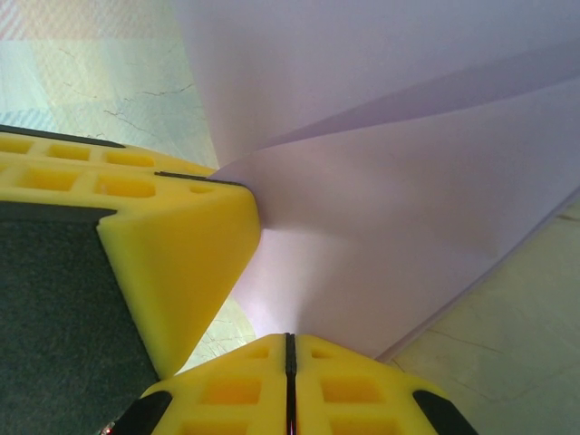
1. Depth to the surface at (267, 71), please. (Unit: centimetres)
I'd say 8.0 centimetres.
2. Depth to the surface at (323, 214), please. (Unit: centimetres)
I'd say 7.8 centimetres.
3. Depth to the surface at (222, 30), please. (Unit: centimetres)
I'd say 8.7 centimetres.
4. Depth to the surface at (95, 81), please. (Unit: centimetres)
I'd say 15.7 centimetres.
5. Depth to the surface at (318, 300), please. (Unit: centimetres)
I'd say 8.9 centimetres.
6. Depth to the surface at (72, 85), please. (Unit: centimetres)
I'd say 18.3 centimetres.
